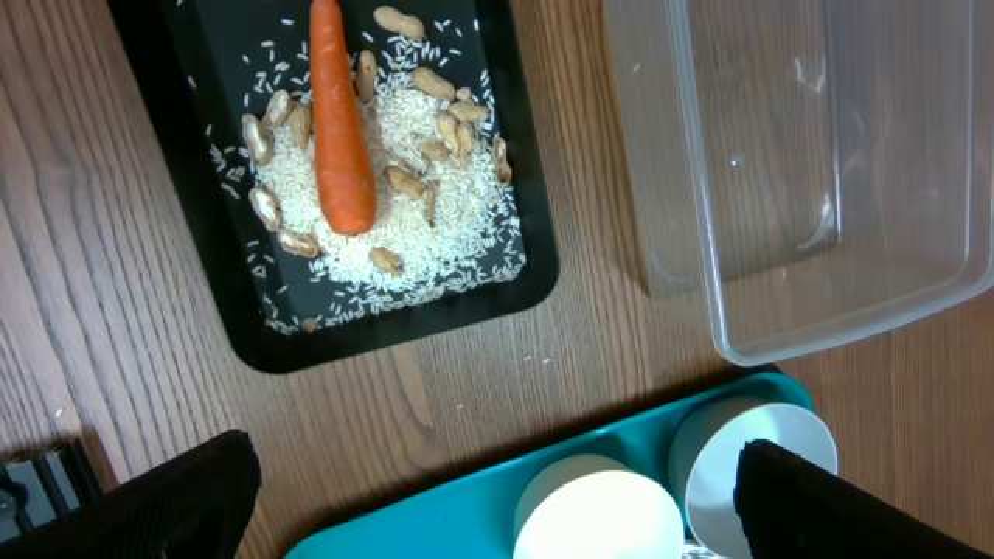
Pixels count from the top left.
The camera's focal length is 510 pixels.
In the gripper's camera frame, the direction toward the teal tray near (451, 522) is down.
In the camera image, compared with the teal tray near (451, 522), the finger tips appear higher.
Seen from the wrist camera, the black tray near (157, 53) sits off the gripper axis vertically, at 6.4 cm up.
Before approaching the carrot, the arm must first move 8.1 cm to the left and 0.2 cm up.
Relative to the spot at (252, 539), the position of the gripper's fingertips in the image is higher.
